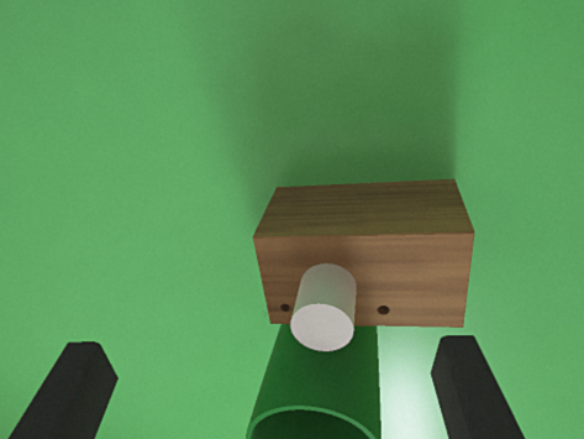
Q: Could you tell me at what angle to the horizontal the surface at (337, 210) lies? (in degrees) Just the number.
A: 90
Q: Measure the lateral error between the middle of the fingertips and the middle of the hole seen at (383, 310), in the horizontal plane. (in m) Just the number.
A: 0.043
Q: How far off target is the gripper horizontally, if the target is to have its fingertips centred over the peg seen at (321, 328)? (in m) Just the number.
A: 0.023
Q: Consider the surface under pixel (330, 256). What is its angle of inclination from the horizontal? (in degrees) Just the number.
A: 0
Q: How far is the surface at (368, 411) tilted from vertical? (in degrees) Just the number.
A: 1
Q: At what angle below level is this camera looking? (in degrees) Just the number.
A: 60
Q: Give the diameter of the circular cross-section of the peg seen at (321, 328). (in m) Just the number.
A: 0.021
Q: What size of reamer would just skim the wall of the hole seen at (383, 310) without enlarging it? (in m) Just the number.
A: 0.005
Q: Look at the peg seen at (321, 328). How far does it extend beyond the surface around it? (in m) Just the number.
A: 0.023
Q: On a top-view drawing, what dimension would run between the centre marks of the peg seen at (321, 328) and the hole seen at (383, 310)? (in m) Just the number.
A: 0.024
